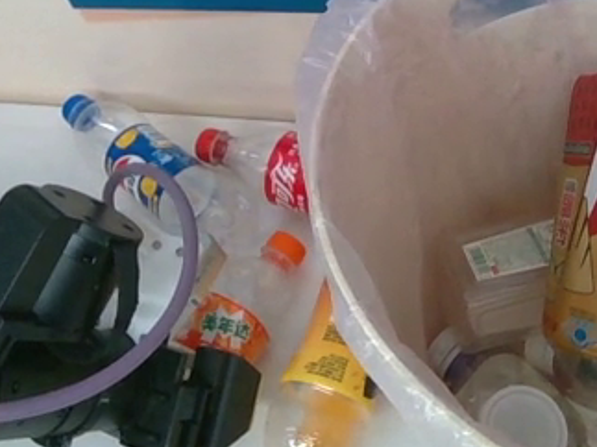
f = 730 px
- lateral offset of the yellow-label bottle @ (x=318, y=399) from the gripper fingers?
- 0.4 inches left
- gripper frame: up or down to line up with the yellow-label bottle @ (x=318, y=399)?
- Down
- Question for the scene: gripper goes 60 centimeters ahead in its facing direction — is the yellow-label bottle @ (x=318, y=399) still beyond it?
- Nope
